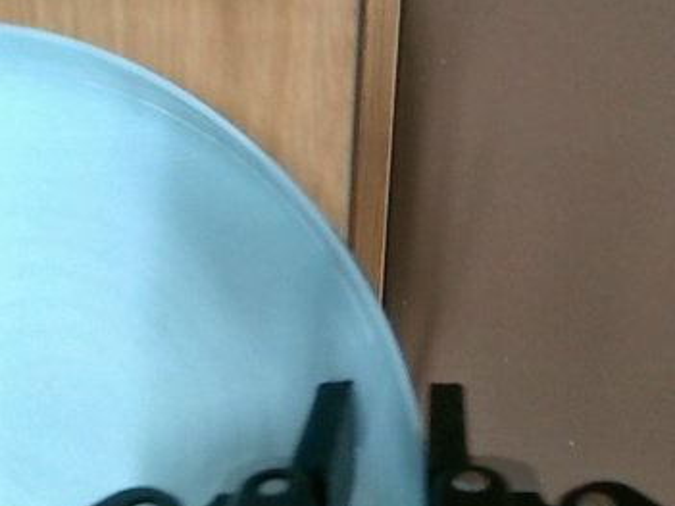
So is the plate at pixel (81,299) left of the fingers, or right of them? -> Left, I think.
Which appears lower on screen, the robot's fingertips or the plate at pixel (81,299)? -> In the shot, the robot's fingertips appear lower than the plate at pixel (81,299).
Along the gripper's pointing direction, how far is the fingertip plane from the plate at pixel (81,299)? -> 0.6 cm.
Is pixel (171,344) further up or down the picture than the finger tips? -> In the picture, pixel (171,344) appears further up.
